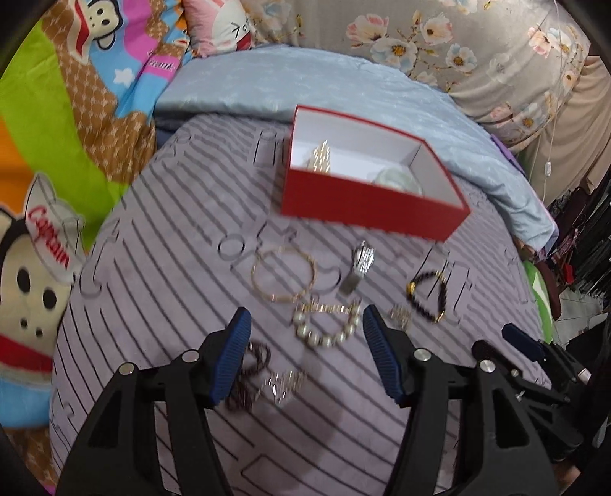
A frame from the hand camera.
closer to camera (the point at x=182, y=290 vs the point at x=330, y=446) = The point at x=330, y=446.
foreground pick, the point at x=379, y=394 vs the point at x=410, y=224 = The point at x=379, y=394.
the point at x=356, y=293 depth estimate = 21.8 centimeters.
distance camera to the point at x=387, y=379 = 7.3 centimeters.
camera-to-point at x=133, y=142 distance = 28.0 centimeters.
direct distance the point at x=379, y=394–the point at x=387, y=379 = 12.4 centimeters.
